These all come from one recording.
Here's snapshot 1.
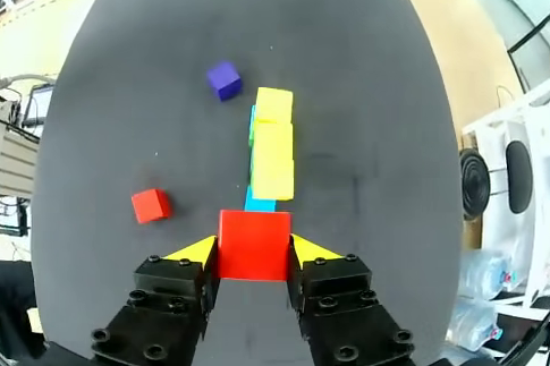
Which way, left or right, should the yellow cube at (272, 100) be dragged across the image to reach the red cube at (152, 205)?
left
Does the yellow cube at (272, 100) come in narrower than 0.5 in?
No.
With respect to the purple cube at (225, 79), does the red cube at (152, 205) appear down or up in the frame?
down
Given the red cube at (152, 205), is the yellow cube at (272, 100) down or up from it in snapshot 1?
up
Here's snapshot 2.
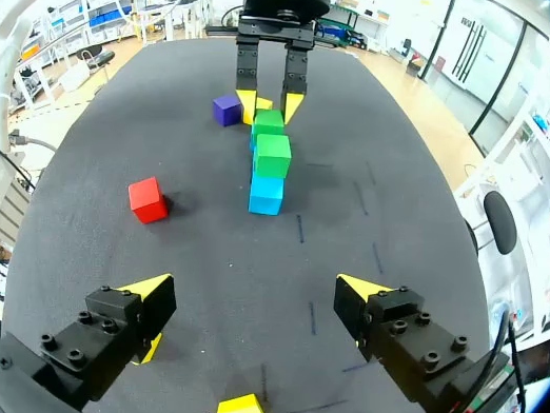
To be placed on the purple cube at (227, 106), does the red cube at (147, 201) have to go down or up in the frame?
up
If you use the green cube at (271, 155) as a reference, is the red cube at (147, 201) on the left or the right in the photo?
left
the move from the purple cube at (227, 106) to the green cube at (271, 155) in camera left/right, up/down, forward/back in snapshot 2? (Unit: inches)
2.1 right, then 3.3 down, then 3.3 back
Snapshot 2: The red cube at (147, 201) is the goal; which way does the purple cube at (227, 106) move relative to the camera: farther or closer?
closer
